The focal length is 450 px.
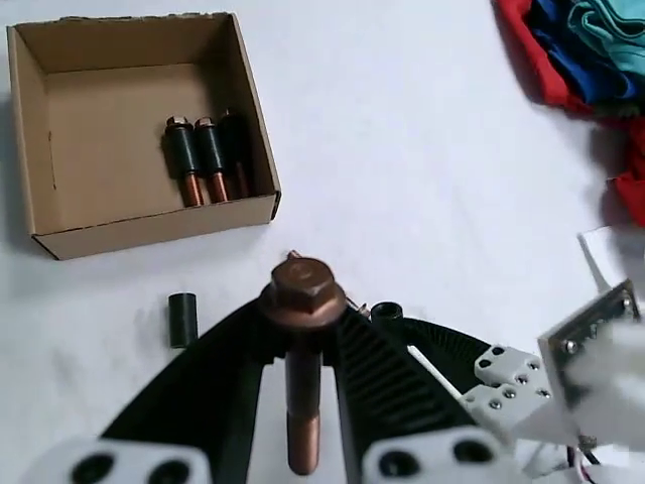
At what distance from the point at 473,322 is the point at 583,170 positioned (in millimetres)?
195

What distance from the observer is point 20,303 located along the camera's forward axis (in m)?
0.29

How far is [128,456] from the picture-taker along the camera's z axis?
0.238 ft

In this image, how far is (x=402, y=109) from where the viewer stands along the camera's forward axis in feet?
1.34

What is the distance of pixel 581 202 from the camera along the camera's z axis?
0.41 meters

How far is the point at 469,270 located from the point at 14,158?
34.9cm

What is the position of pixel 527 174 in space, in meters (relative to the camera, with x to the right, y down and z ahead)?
(0.185, -0.060, 0.411)

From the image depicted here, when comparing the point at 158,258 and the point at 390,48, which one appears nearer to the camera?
the point at 158,258

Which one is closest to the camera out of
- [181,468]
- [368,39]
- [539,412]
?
[181,468]

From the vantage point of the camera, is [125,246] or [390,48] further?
[390,48]

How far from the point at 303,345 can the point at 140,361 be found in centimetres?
21.2

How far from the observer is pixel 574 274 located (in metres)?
0.39

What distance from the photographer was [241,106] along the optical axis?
35.8 centimetres

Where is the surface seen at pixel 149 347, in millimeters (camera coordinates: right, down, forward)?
(-113, 69, 298)

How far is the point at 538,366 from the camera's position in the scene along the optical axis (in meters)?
0.21

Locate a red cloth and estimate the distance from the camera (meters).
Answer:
(545, 59), 0.443 meters

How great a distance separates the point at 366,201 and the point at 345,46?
156mm

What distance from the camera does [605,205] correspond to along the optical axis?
1.368ft
